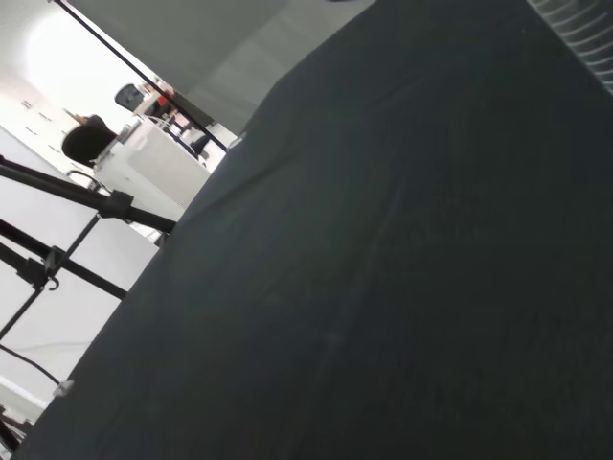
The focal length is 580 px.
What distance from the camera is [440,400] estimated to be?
22.6 centimetres

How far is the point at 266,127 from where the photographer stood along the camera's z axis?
2.597 ft

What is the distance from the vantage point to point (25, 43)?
23.779 ft

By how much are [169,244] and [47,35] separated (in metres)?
7.613

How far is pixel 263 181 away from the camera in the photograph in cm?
62.3

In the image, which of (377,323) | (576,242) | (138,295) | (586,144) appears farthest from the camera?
(138,295)

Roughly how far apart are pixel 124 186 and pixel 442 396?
2751 millimetres

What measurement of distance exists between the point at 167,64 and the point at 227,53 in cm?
27.6

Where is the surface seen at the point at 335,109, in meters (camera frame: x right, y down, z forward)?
(0.027, -0.124, 0.599)

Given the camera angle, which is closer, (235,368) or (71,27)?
(235,368)

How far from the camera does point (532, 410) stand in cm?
19.3

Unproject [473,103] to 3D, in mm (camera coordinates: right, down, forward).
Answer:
(104, -81, 373)

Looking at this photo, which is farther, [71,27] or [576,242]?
[71,27]

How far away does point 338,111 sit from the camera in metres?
0.587

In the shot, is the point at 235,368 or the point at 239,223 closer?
the point at 235,368

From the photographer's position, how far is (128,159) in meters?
2.681

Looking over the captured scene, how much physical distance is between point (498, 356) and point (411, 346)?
0.158 ft

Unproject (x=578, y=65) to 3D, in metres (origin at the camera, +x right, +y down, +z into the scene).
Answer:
(0.142, -0.087, 0.310)

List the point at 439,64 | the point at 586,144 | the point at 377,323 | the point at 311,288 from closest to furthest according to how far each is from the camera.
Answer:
1. the point at 586,144
2. the point at 377,323
3. the point at 311,288
4. the point at 439,64

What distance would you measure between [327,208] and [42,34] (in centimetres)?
797.6

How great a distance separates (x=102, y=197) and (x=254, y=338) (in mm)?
528

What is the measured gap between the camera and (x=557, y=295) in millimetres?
217

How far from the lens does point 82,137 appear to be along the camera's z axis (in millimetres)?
3421
